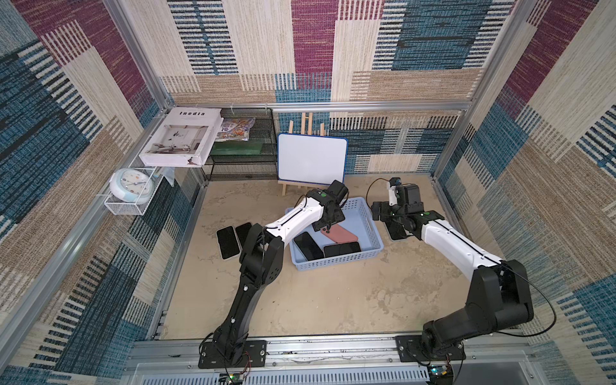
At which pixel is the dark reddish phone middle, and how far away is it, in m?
(395, 234), 1.012 m
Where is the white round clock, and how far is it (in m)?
(134, 186), 0.677 m
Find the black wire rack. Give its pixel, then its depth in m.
(254, 158), 1.171 m
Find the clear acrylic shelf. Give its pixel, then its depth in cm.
(130, 209), 67.3 cm
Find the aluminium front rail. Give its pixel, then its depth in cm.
(487, 359), 73.6 cm
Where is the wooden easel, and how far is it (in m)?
(309, 117), 0.987 m
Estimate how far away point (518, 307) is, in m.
0.449
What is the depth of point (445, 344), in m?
0.640
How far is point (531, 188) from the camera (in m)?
0.731
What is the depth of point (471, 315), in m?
0.483
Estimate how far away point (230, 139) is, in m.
0.827
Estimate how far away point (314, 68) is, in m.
0.860
